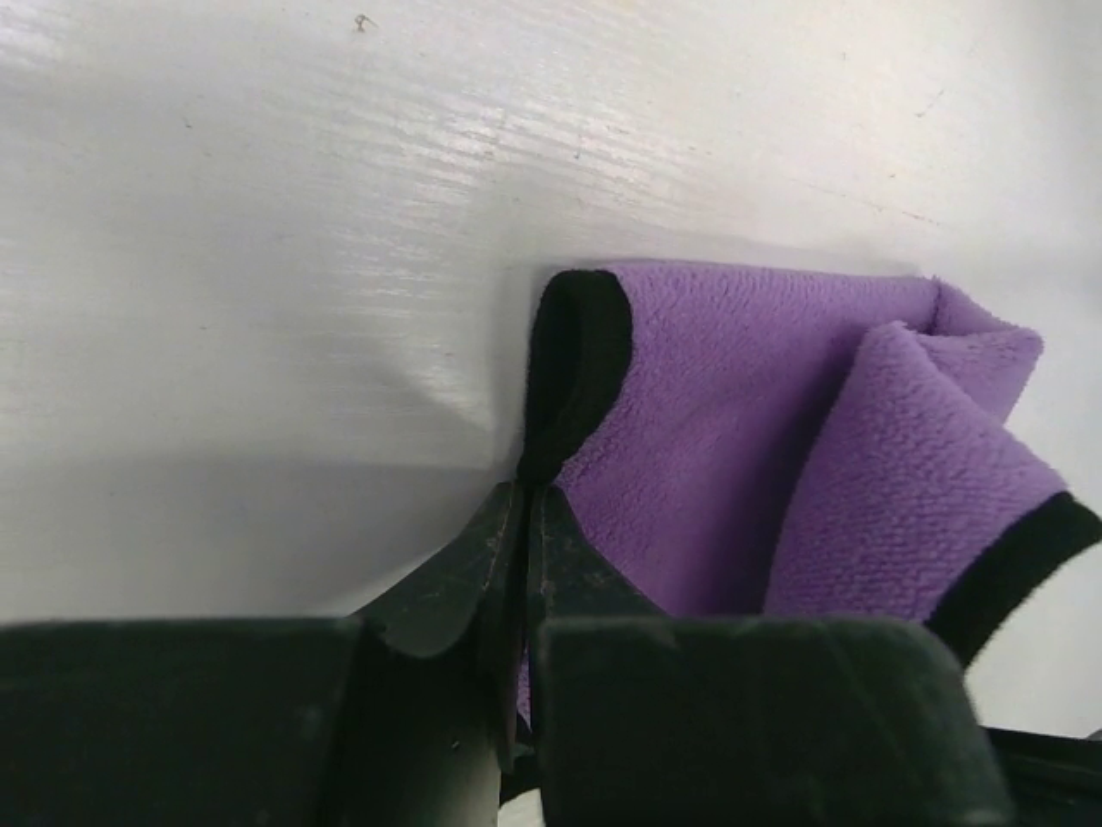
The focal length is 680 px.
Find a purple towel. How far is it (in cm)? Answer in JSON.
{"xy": [770, 440], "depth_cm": 16.9}
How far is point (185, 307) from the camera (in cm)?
10.3
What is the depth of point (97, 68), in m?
0.089
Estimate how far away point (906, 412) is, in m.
0.142
